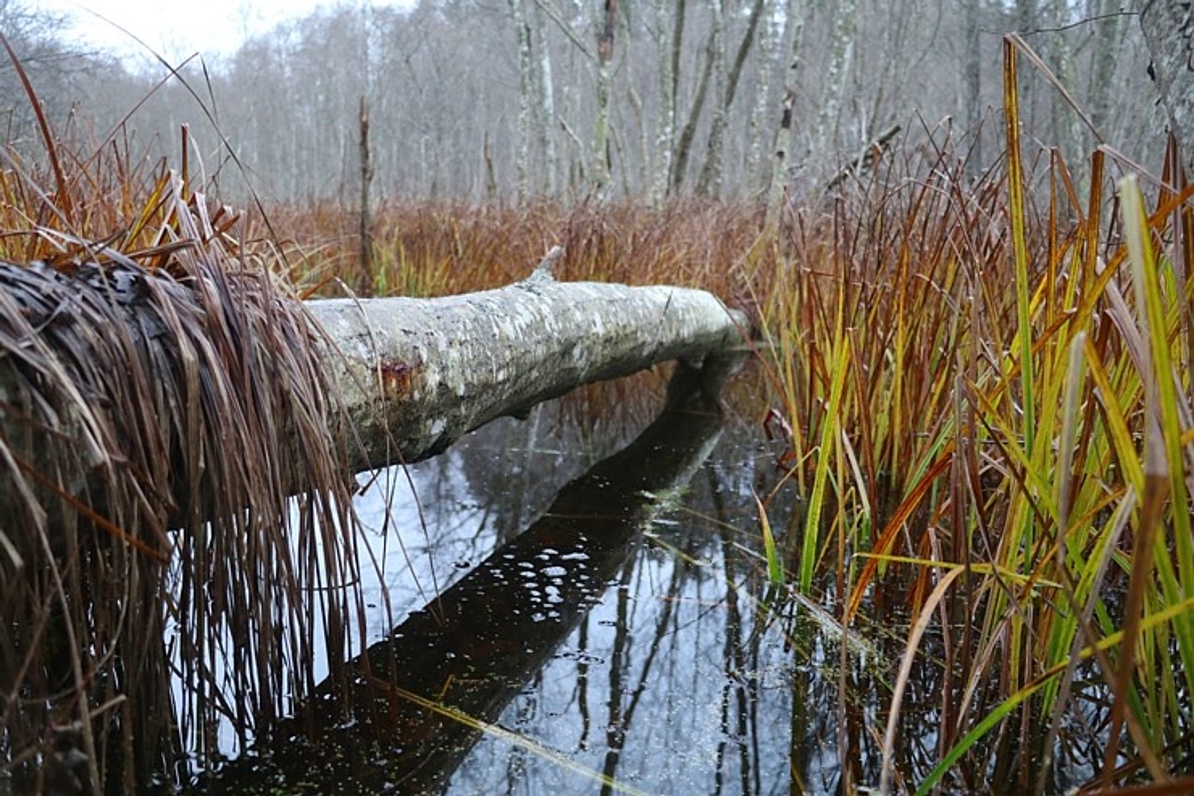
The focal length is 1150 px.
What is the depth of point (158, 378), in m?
1.554
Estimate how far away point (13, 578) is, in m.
1.376
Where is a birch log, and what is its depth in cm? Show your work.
Position in the image: (500, 354)
Edges: (336, 383), (736, 312)
Size in pixels = √((736 - 336)² + (383 - 312)²) = 406 px
Actual size ≈ 85.0 cm
Depth = focal length × actual size / size in pixels = 1150 × 85.0 / 406 = 240.8 cm
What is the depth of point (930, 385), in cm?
242.4
